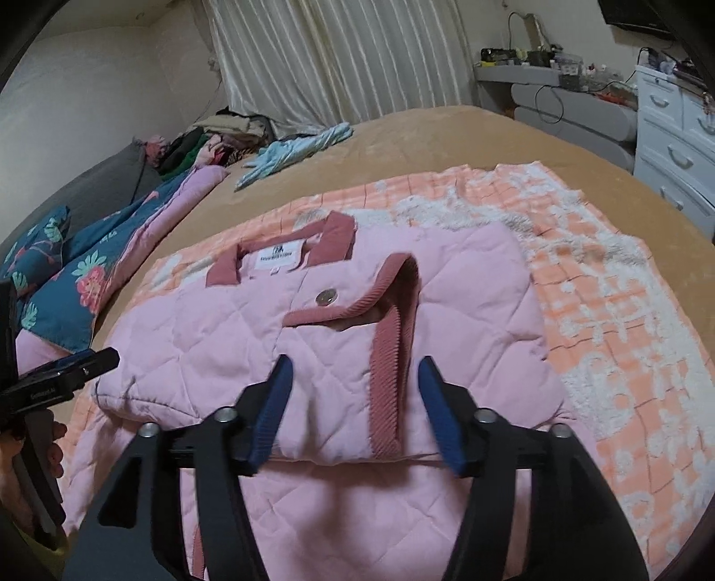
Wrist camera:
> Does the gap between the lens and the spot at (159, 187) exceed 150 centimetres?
no
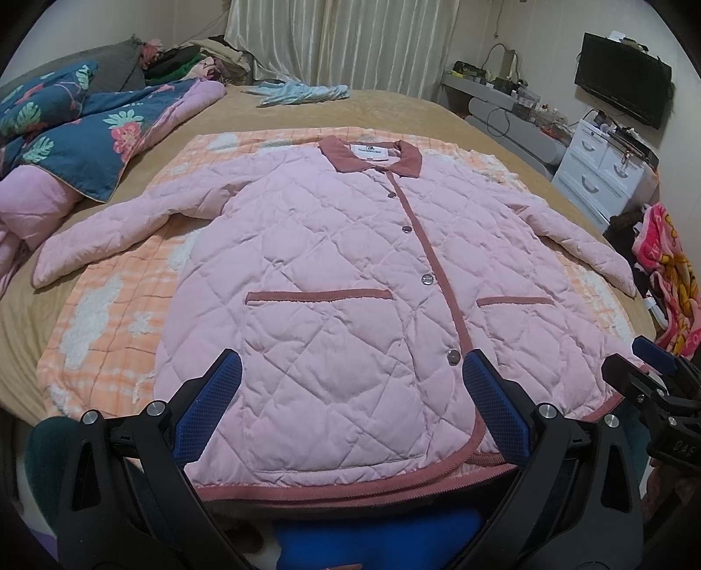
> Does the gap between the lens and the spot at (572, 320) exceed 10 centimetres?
yes
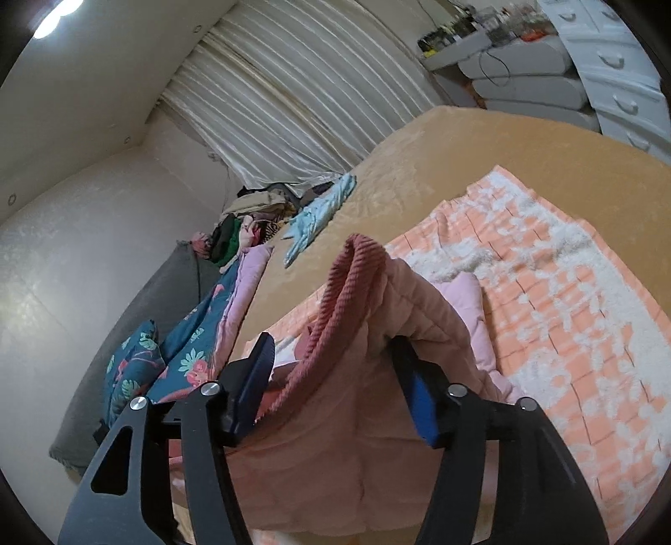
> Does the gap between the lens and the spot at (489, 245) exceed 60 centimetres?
no
